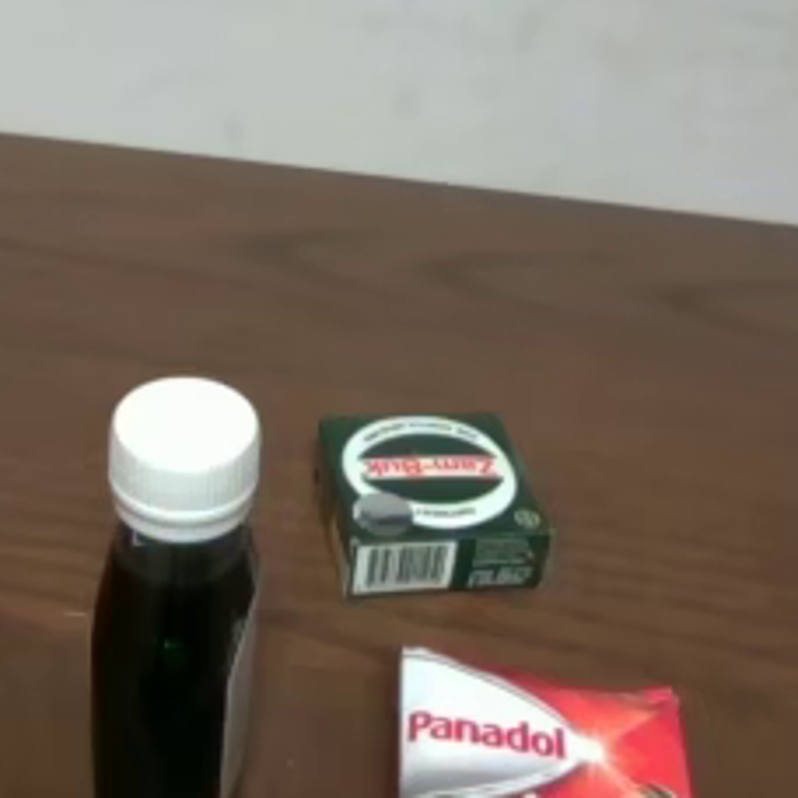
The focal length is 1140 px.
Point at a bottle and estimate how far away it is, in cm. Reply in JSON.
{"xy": [176, 603], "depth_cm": 22.9}
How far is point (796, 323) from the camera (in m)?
0.524
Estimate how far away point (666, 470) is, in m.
0.419
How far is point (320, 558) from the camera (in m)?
0.359
